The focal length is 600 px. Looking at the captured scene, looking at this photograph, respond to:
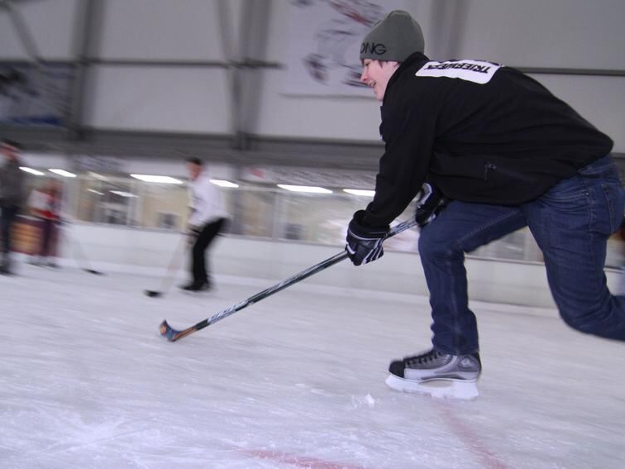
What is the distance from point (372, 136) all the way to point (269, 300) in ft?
19.0

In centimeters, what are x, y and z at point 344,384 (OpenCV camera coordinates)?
(10, 48, 193)

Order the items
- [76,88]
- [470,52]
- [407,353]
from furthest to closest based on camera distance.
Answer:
1. [76,88]
2. [470,52]
3. [407,353]

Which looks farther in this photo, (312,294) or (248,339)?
(312,294)

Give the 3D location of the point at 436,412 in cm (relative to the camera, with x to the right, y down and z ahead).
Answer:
(34, 49, 165)

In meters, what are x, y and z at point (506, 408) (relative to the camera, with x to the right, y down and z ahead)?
(0.58, 0.52, 1.79)

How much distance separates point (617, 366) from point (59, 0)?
12288mm

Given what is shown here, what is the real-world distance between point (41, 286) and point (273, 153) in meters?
6.31

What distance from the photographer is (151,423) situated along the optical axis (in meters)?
1.32

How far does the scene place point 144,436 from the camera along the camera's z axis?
1225mm

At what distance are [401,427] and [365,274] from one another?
681 cm

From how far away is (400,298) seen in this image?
7.67m

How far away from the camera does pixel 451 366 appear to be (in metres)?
1.89

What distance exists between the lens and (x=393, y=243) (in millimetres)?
8372

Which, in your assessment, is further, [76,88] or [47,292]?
[76,88]

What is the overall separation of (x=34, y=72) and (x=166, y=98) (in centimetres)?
301

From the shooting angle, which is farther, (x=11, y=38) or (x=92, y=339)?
(x=11, y=38)

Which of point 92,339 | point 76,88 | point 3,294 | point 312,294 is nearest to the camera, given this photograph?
point 92,339

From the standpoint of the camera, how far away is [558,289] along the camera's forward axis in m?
1.56

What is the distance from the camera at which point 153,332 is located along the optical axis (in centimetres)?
271

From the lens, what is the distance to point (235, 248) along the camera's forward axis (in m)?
8.59

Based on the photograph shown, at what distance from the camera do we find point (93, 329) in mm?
2607

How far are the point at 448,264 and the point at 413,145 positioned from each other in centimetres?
48
